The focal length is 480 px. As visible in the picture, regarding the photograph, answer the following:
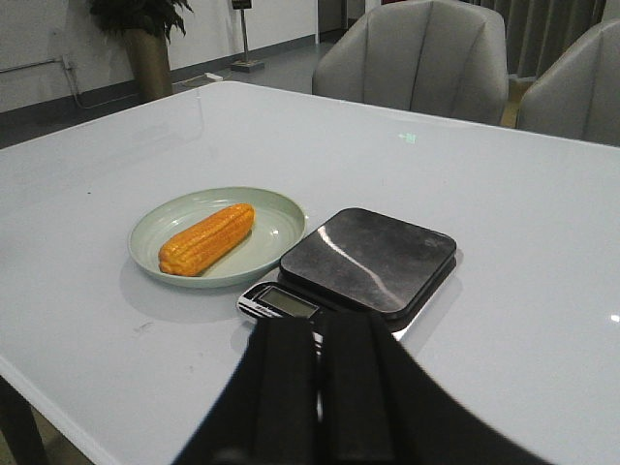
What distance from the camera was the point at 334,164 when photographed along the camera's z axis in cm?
74.8

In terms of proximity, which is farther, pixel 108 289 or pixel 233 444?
pixel 108 289

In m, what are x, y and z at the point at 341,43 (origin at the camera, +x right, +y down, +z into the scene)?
(0.089, -0.461, 1.239)

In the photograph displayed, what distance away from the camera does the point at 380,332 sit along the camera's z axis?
0.097 m

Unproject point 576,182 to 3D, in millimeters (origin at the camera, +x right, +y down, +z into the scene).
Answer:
(374, -53, 666)

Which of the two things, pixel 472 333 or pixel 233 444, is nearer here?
pixel 233 444

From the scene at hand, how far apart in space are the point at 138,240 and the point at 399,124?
1.800ft

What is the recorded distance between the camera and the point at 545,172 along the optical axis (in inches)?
27.43

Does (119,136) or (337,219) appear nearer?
(337,219)

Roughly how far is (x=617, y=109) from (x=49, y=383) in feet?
3.604

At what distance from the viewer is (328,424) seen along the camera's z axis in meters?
0.072

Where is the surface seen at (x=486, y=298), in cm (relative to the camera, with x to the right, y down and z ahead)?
(17.3, 7.5, 46.1)

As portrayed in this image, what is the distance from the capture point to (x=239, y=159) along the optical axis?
0.775m

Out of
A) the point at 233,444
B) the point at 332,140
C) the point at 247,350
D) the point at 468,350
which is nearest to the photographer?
the point at 233,444

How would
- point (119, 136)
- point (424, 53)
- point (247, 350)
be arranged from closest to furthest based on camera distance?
point (247, 350)
point (119, 136)
point (424, 53)

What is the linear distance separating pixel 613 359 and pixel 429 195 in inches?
12.13

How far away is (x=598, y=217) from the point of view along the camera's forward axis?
0.586m

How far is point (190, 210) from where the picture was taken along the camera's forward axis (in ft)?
1.990

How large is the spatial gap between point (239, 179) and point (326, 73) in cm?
63.3

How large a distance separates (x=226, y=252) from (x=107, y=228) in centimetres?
17.6

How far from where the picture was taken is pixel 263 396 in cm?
7.7

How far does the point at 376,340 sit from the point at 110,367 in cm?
37.2

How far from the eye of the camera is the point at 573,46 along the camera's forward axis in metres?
1.015
